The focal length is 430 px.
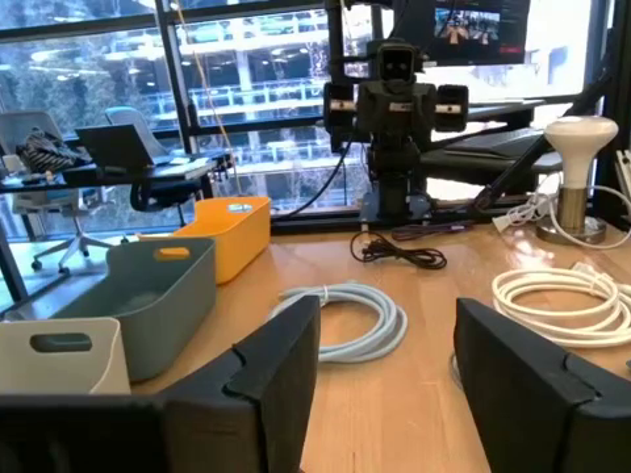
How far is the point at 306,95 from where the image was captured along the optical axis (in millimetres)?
3287

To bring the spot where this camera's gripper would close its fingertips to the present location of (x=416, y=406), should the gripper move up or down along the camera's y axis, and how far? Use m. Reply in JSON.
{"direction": "down", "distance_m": 0.116}

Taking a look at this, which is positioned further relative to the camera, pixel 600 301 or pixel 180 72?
pixel 180 72

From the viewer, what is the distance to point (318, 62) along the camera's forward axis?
3.20 meters

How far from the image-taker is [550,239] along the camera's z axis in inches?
24.07

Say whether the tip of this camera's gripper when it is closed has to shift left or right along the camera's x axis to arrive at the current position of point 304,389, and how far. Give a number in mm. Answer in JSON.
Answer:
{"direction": "left", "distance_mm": 20}

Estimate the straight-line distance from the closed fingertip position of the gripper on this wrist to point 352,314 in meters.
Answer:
0.38

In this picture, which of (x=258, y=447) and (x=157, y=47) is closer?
(x=258, y=447)

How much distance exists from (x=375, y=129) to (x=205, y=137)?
10.274 feet

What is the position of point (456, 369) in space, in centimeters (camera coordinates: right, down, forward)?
(12.6, 11.9, 37.0)

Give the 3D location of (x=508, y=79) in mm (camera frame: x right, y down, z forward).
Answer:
(1466, -1195, 3132)

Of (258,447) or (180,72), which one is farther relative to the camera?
(180,72)

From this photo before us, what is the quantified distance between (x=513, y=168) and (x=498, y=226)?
0.337 feet

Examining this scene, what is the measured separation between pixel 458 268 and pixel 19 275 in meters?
2.98

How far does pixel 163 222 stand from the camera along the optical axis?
11.303 ft

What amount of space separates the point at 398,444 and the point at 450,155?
797 millimetres

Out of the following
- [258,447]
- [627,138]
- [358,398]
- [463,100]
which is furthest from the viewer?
[627,138]

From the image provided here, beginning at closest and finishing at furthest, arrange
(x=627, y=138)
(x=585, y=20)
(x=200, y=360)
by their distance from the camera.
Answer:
(x=200, y=360) → (x=627, y=138) → (x=585, y=20)

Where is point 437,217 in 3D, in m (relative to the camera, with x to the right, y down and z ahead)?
(0.213, -0.033, 0.729)

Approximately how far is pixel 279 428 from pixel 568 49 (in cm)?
375.1

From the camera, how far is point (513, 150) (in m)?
0.90

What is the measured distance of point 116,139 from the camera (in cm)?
218.0

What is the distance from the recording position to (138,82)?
338.2 cm

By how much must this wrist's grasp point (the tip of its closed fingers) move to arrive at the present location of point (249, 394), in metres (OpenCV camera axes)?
(-0.027, 0.002, -0.048)

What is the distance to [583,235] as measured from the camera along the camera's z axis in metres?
0.58

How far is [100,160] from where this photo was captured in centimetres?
222.4

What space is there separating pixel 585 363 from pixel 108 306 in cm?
53.8
